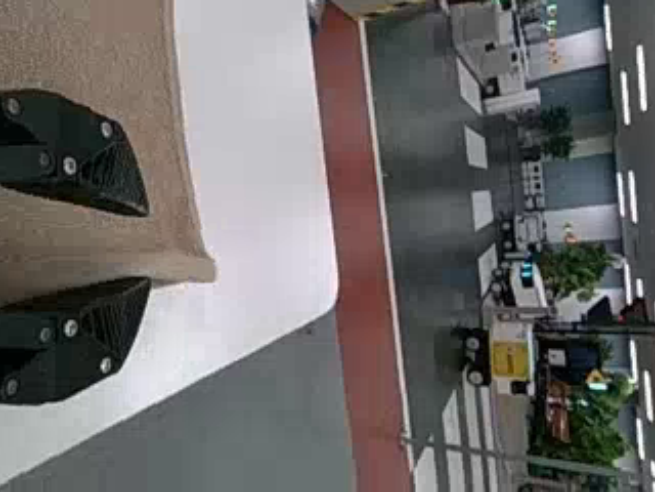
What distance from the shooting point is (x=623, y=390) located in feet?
35.680

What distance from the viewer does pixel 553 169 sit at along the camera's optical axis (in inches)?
479.81

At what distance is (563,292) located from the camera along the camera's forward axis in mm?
7981

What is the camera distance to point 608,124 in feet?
37.694

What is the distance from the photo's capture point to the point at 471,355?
508.3 centimetres

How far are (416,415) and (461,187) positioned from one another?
10.642 ft

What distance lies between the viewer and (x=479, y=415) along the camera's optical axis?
553.7 centimetres

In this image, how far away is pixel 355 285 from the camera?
2827mm

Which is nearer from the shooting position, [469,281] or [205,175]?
[205,175]

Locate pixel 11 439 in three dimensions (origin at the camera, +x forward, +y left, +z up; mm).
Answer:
(219, 164, -100)

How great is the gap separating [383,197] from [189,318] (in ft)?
10.238

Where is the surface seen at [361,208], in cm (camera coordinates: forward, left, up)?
(298.9, -21.9, 25.3)

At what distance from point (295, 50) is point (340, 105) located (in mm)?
2418

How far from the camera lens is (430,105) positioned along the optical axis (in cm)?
486.7

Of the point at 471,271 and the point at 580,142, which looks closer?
the point at 471,271

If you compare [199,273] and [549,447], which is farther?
[549,447]

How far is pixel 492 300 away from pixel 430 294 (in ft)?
10.007

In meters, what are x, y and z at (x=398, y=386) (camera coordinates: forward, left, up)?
(3.313, -0.514, -1.034)

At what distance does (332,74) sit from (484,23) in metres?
4.544

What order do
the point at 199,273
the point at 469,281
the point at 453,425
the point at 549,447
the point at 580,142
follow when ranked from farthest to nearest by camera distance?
the point at 580,142, the point at 549,447, the point at 469,281, the point at 453,425, the point at 199,273

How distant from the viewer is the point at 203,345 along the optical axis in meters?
0.336

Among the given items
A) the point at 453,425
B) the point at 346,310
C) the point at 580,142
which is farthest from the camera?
the point at 580,142

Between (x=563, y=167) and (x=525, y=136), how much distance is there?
1.285 m
